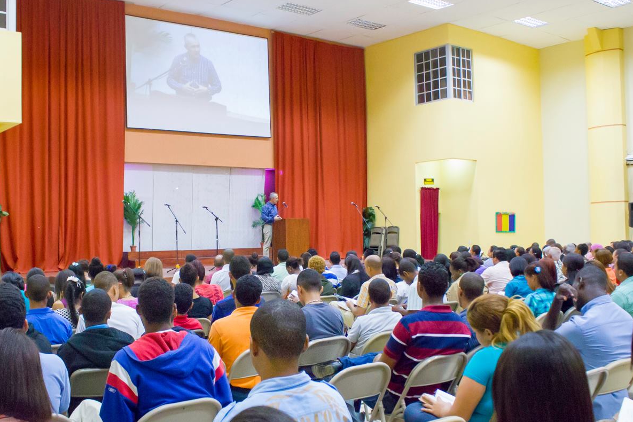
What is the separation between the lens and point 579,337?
3452mm

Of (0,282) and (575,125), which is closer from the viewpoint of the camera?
(0,282)

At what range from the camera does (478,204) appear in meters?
14.2

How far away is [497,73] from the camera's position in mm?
14710

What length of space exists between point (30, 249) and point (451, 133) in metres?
8.64

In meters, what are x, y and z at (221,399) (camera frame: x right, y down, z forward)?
(-0.39, 0.76, 2.52)

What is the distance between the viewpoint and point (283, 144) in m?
13.8

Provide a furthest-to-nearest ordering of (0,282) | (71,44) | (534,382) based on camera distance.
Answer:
(71,44)
(0,282)
(534,382)

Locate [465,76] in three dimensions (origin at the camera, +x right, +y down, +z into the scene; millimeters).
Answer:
(3209, -2911, 14022)

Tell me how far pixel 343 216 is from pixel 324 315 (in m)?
10.9

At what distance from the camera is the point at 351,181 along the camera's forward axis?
49.3ft

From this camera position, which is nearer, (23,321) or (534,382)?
(534,382)

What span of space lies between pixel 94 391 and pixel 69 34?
9.54 meters

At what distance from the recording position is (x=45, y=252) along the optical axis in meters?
10.7

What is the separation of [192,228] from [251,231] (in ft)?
4.66

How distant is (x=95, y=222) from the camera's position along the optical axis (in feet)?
36.7

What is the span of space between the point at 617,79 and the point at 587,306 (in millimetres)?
12326

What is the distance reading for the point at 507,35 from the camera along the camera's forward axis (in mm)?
14721

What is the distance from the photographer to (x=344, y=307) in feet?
17.1

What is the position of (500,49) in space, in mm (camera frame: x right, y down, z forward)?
(4166, -3659, 14828)

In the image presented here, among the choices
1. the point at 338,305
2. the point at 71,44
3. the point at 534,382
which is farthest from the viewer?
the point at 71,44

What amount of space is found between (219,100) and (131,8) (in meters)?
2.38

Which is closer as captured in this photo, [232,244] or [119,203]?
[119,203]
